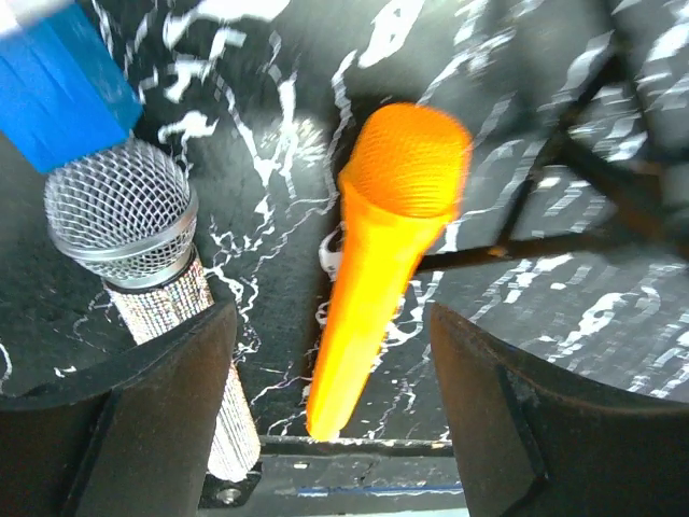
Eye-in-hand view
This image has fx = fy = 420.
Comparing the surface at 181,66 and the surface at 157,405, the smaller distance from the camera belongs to the surface at 157,405.
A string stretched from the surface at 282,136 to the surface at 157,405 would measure 0.127 m.
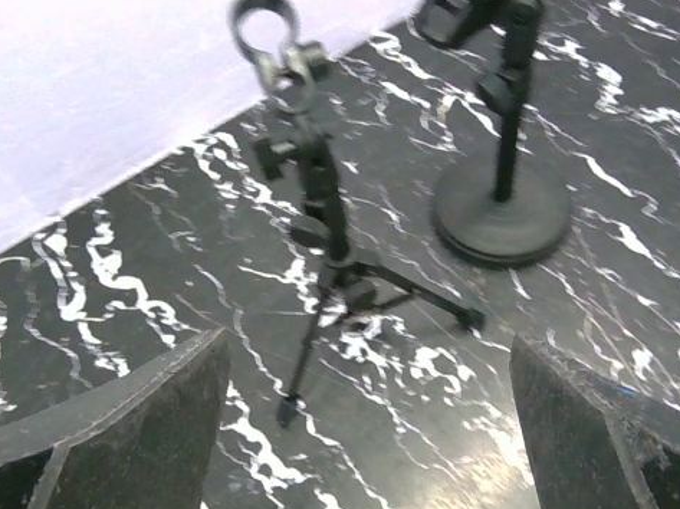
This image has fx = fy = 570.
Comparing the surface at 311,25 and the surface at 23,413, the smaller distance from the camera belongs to the surface at 23,413.
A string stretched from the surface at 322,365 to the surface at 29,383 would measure 0.228 m.
